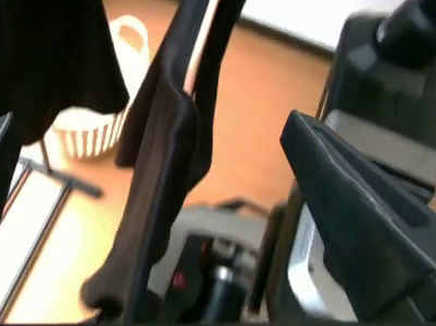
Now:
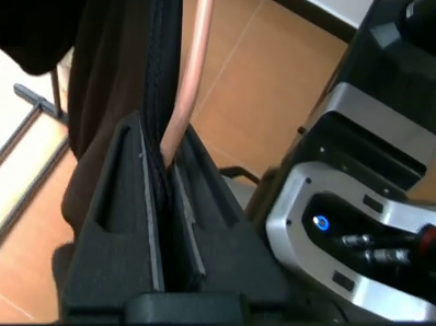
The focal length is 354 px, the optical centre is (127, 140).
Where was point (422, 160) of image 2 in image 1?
[431, 177]
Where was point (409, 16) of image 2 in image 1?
[381, 37]
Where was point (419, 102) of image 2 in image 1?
[410, 118]
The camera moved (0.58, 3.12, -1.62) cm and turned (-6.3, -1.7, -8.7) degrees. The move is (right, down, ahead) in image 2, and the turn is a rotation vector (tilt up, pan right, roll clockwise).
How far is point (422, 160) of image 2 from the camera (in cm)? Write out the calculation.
In image 1: (431, 177)
Lens distortion: too large to triangulate
Estimated depth ≈ 45.1 cm
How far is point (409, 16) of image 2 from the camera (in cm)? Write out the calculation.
In image 1: (381, 37)
Lens distortion: too large to triangulate
Estimated depth ≈ 50.1 cm
